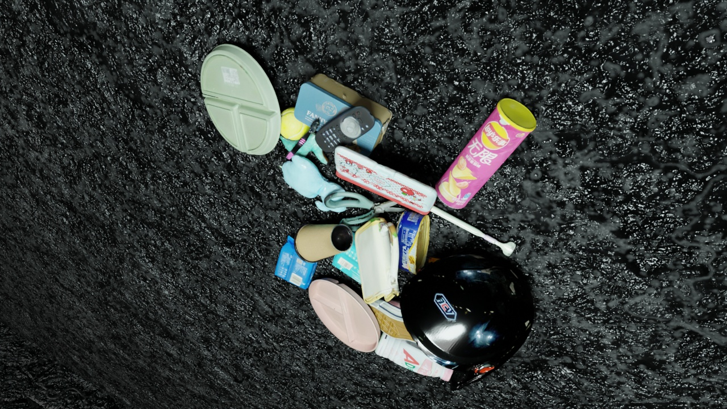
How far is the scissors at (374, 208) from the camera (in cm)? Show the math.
Opposite edges: (329, 194), (404, 210)
True size across the view ≈ 16.0 cm
Size in the image = √((404 - 329)² + (210 - 194)²) = 77 px
Focal length ≈ 520 px
Distance = focal length × true size / size in the image = 520 × 16.0 / 77 = 108.1 cm
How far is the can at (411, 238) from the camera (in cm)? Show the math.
Opposite edges: (413, 211), (413, 274)
True size across the view ≈ 13.0 cm
Size in the image = 274 - 211 = 63 px
Distance = focal length × true size / size in the image = 520 × 13.0 / 63 = 107.3 cm
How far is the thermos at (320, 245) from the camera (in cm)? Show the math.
Opposite edges: (294, 241), (353, 241)
True size across the view ≈ 13.0 cm
Size in the image = 353 - 294 = 59 px
Distance = focal length × true size / size in the image = 520 × 13.0 / 59 = 114.6 cm
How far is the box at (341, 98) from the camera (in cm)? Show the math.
Opposite edges: (299, 91), (383, 135)
True size across the view ≈ 17.8 cm
Size in the image = √((383 - 299)² + (135 - 91)²) = 95 px
Distance = focal length × true size / size in the image = 520 × 17.8 / 95 = 97.4 cm
